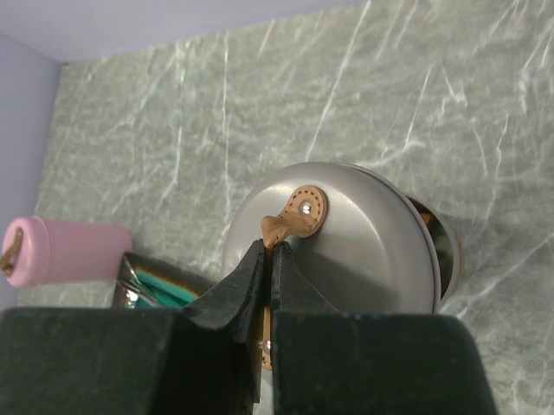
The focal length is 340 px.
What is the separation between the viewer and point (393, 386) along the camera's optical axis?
0.096 ft

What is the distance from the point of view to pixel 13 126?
792 mm

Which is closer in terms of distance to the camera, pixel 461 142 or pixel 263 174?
pixel 461 142

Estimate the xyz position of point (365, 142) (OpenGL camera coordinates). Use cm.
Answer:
(10.3, 7.9, -42.5)

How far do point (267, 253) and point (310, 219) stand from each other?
0.024m

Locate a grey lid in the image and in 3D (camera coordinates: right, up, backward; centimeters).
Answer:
[363,243], at (3.0, -1.4, -12.8)

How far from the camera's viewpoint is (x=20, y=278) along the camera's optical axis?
1.610 ft

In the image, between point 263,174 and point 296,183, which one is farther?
point 263,174

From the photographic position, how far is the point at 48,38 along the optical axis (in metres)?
0.730

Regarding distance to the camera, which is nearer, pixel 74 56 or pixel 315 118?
pixel 315 118

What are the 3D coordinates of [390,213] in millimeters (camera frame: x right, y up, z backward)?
(40, -3, -127)

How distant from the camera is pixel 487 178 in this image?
0.355 m

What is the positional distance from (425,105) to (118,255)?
54.0 cm

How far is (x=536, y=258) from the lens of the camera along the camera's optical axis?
1.070 ft

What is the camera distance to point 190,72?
0.601 meters

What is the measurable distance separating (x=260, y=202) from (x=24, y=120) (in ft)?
2.992

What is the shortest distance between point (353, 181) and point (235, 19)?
1.664ft

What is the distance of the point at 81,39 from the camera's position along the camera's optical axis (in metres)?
0.704
